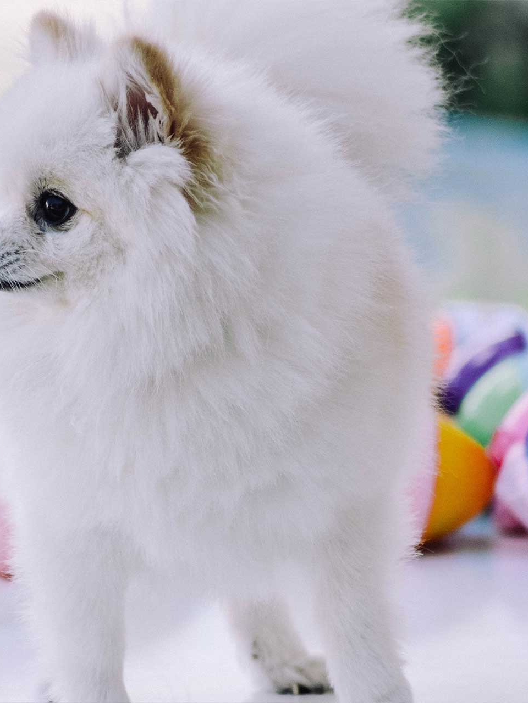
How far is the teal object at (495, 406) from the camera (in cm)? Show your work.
Edge pixels: (518, 355), (466, 432)
True size ~ 27.8 cm
Size in pixels = sqrt((518 - 466)**2 + (432 - 355)**2) = 93 px
Focal length ~ 970 px
Depth = focal length * true size / size in pixels = 970 * 27.8 / 93 = 290.0 cm
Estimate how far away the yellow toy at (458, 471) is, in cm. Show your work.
Edge pixels: (444, 415), (427, 542)
True size ~ 34.1 cm
Size in pixels = sqrt((444 - 427)**2 + (542 - 415)**2) = 128 px
Depth = focal length * true size / size in pixels = 970 * 34.1 / 128 = 258.4 cm
